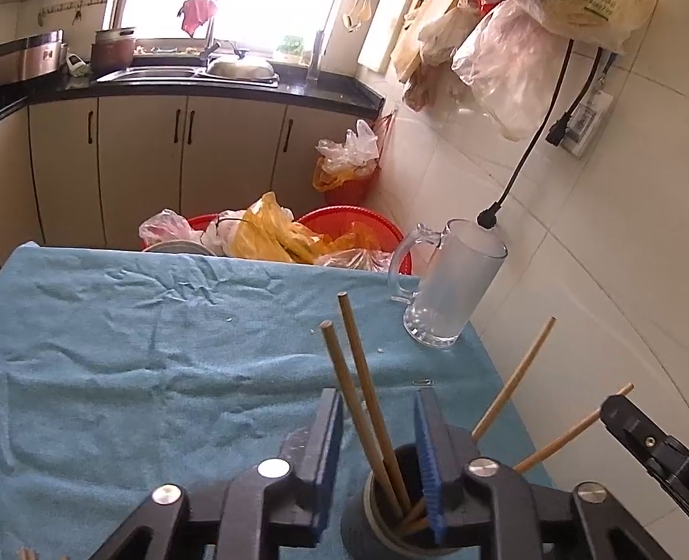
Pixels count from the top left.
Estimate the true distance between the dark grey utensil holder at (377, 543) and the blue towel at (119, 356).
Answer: 301 millimeters
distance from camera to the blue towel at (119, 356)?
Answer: 317 millimeters
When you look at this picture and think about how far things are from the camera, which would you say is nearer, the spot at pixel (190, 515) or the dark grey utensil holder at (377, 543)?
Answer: the spot at pixel (190, 515)
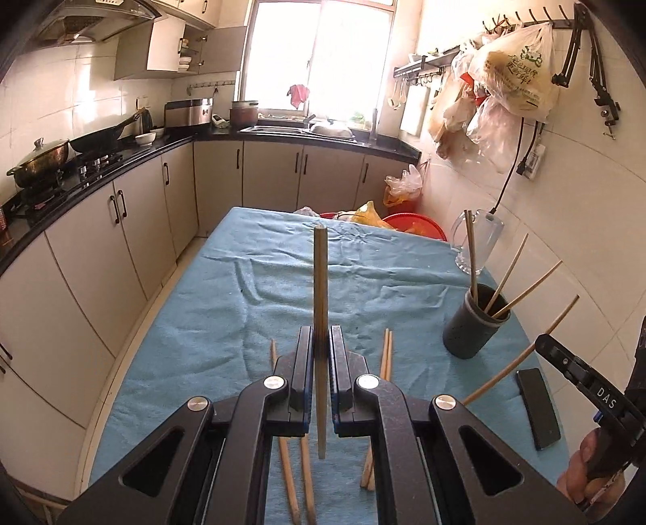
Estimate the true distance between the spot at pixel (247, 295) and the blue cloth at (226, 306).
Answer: 41 millimeters
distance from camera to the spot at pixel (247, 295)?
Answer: 385 millimeters
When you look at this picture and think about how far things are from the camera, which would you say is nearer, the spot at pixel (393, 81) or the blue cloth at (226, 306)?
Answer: the blue cloth at (226, 306)
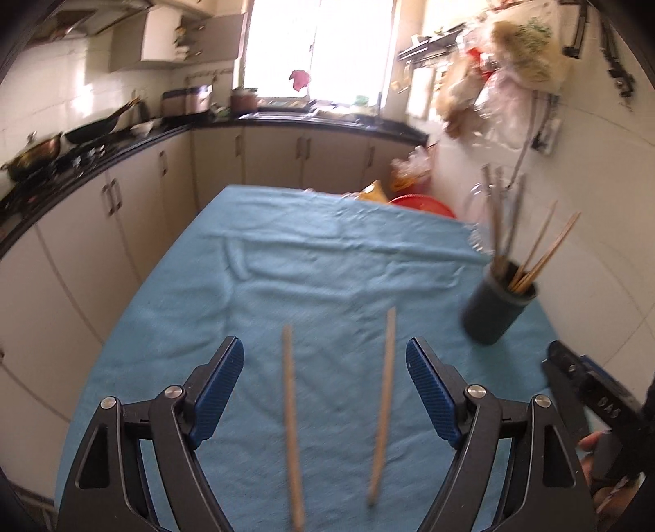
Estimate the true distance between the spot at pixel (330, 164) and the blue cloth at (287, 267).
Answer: 1209 millimeters
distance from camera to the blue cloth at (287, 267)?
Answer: 363 millimeters
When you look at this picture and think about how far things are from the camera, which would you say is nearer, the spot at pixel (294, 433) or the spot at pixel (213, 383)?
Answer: the spot at pixel (213, 383)
